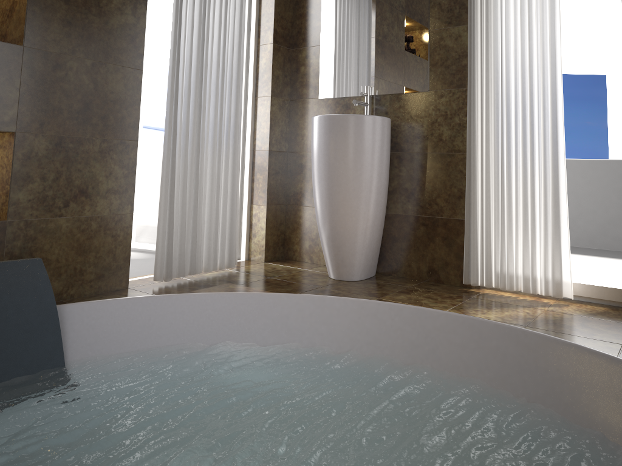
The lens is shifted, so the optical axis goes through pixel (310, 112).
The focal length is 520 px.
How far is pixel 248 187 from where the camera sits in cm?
345

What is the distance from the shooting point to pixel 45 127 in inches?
88.3

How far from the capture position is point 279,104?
11.6 ft

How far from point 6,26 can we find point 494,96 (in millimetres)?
2351

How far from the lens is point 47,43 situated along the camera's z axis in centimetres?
226

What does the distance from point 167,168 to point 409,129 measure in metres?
1.38

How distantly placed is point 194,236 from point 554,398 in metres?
2.00

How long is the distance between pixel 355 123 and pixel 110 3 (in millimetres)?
1367

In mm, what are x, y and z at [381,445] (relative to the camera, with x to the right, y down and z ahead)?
(134, 638, 1006)

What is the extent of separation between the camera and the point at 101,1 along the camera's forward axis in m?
2.48

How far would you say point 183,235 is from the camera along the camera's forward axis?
8.97 ft

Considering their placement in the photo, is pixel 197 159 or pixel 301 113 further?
pixel 301 113

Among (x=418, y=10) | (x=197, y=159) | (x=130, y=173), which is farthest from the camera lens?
(x=418, y=10)

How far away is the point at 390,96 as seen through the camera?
125 inches

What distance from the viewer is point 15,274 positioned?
1.37 m

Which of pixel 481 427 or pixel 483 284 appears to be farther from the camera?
pixel 483 284

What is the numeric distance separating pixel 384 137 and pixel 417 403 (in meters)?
1.80

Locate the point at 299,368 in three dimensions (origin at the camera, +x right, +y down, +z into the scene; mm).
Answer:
(-29, 663, 1360)

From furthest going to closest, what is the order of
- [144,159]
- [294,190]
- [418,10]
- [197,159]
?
[144,159] → [294,190] → [418,10] → [197,159]

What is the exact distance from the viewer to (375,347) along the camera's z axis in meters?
1.49

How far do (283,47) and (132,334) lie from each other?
2397 mm

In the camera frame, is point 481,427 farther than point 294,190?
No

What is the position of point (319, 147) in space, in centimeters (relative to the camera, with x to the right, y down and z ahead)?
(5, 19, 290)
